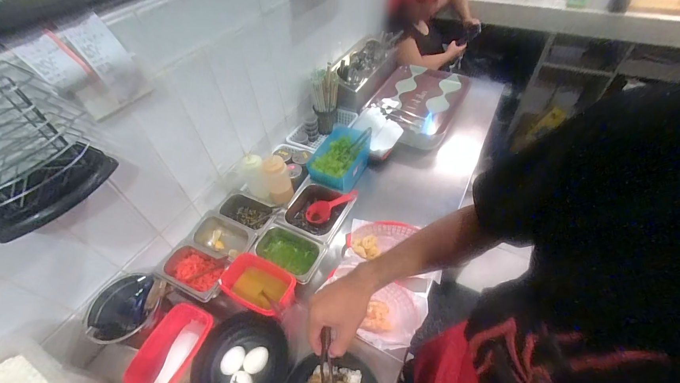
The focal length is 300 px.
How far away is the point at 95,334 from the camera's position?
0.55m

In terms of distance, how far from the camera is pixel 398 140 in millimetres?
986

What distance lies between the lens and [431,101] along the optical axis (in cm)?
116.4

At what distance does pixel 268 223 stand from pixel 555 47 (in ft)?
5.91

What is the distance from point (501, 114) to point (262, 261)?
1.81 meters

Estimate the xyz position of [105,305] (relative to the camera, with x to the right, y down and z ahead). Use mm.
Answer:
(-482, 234, 611)

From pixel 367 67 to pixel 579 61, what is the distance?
1.35m

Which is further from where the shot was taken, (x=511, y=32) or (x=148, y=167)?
(x=511, y=32)

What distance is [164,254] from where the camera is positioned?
741mm

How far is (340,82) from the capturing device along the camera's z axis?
1.02 metres

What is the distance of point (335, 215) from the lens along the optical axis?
32.58 inches

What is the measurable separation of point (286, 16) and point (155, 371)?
0.96 meters

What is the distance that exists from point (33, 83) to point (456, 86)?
1.25m

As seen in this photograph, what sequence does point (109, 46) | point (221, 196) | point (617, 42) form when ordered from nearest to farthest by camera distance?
point (109, 46) → point (221, 196) → point (617, 42)

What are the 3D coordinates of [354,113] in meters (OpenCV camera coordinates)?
(0.057, -0.299, 1.144)

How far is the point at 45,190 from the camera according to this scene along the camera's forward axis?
40.6cm

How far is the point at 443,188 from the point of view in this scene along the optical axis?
1022 mm

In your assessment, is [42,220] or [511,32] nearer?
[42,220]

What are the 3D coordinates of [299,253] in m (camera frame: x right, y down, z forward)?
(-0.104, 0.158, 0.761)

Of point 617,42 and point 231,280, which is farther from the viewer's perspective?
point 617,42

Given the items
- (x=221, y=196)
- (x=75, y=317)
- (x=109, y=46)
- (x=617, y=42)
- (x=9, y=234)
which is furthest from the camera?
(x=617, y=42)

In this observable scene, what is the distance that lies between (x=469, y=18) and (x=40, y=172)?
1.79 m

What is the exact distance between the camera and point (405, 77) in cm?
132.4
